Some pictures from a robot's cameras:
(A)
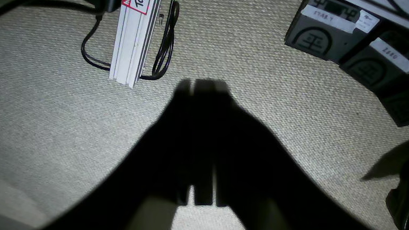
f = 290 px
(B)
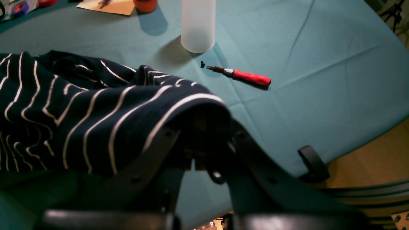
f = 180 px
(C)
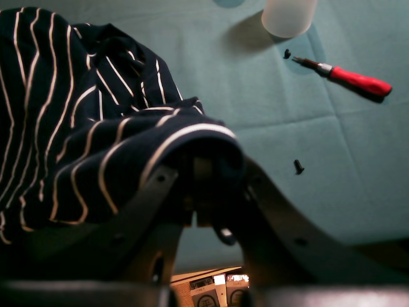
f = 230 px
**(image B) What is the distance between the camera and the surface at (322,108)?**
37.4 centimeters.

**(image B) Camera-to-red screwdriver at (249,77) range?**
Estimated at 38.1 centimeters.

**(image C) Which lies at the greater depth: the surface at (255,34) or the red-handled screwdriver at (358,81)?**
the surface at (255,34)

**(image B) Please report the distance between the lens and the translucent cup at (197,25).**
About 36.5 centimeters.

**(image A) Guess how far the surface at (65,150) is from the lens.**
Somewhere near 97.6 centimeters.

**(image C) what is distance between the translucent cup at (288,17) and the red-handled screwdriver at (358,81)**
I get 14.5 centimeters.

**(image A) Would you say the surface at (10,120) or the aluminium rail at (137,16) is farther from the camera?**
The farther one is the surface at (10,120).

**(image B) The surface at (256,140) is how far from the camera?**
It's roughly 33.6 centimeters from the lens.

